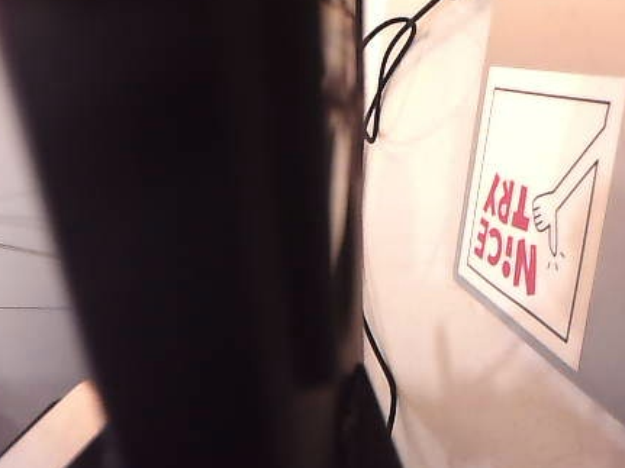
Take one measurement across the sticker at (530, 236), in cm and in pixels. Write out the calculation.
True size ≈ 9.2 cm
Opposite edges: (515, 324), (559, 73)
Size in the image = √((559 − 515)² + (324 − 73)²) = 255 px
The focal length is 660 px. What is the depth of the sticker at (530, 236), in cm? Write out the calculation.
Depth = focal length × true size / size in the image = 660 × 9.2 / 255 = 23.8 cm
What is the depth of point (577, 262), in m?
0.208
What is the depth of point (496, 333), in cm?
26.9
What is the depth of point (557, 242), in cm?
21.9
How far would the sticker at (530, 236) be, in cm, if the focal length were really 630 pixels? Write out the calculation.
Depth = focal length × true size / size in the image = 630 × 9.2 / 255 = 22.7 cm
